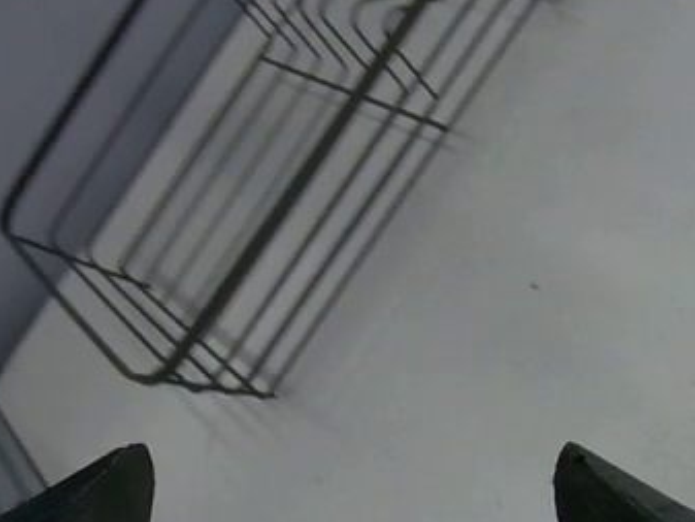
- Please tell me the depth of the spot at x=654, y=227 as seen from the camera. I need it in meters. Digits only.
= 0.400
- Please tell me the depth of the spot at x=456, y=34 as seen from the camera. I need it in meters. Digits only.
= 0.548
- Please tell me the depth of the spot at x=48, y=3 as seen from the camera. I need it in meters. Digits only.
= 0.654
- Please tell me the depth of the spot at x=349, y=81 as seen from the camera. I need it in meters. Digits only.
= 0.595
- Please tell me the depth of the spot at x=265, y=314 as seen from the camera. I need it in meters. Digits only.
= 0.535
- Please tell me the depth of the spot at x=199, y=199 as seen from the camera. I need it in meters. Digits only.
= 0.634
